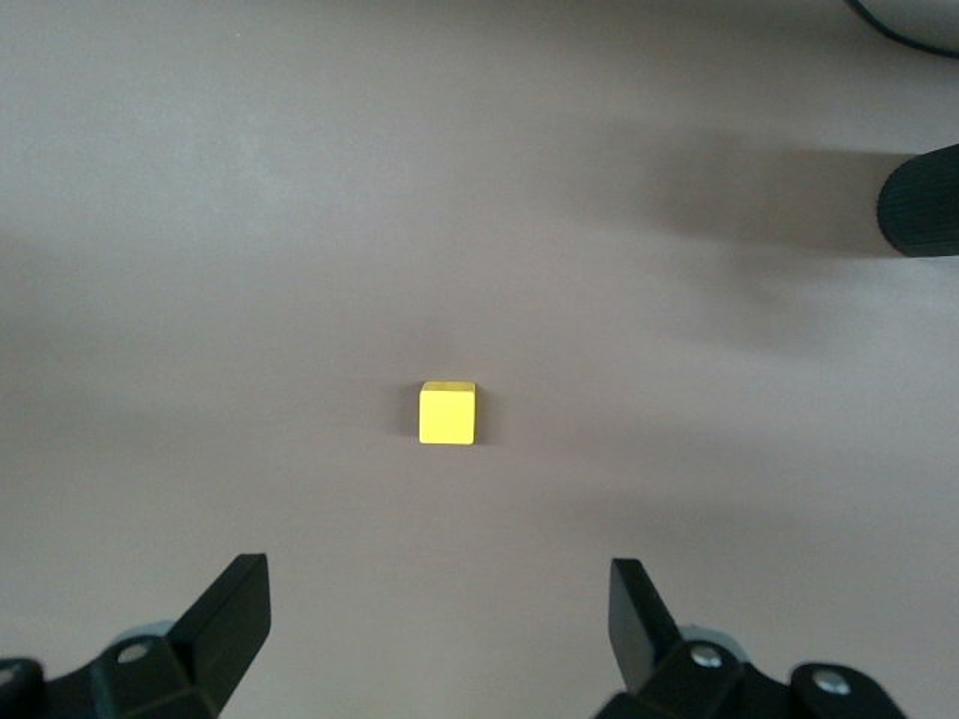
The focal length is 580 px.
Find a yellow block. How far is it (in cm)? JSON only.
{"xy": [447, 403], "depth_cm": 52.3}
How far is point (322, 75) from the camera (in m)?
0.529
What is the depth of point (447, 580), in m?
0.601
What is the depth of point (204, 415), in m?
0.576
